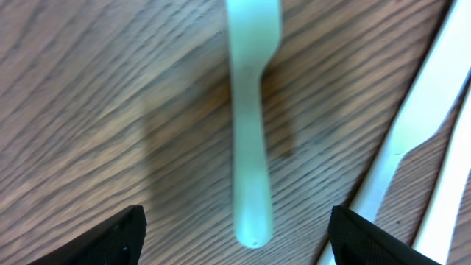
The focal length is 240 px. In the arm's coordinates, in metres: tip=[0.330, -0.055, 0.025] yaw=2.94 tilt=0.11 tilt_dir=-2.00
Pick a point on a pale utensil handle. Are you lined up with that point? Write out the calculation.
Pale utensil handle: pixel (252, 196)
Where the gripper would land: (231, 176)
Gap right in the image ≈ 0.012 m
Gap up in the image ≈ -0.012 m
Image right, in the arm's axes = (cos(yaw), sin(yaw)) = (cos(2.94), sin(2.94)) = (-0.980, 0.200)
Image up, in the arm's axes = (-sin(yaw), cos(yaw)) = (-0.200, -0.980)
Move = gap right · image right + gap up · image up = 0.012 · (-0.980, 0.200) + (-0.012) · (-0.200, -0.980) = (-0.009, 0.014) m
Target = tip + move = (0.330, -0.055) + (-0.009, 0.014) = (0.321, -0.041) m
Length of the move = √((-0.009)² + 0.014²) = 0.017 m
Lined up (within 0.02 m)? 0.017 < 0.02, so yes
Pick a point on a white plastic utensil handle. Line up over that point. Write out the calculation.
White plastic utensil handle: pixel (432, 242)
Where the gripper would land: (231, 176)
Gap right in the image ≈ 0.118 m
Gap up in the image ≈ -0.041 m
Image right, in the arm's axes = (cos(yaw), sin(yaw)) = (cos(2.94), sin(2.94)) = (-0.980, 0.200)
Image up, in the arm's axes = (-sin(yaw), cos(yaw)) = (-0.200, -0.980)
Move = gap right · image right + gap up · image up = 0.118 · (-0.980, 0.200) + (-0.041) · (-0.200, -0.980) = (-0.107, 0.064) m
Target = tip + move = (0.330, -0.055) + (-0.107, 0.064) = (0.223, 0.009) m
Length of the move = √((-0.107)² + 0.064²) = 0.125 m
Lined up before the move (within 0.02 m)? 0.125 ≥ 0.02, so no
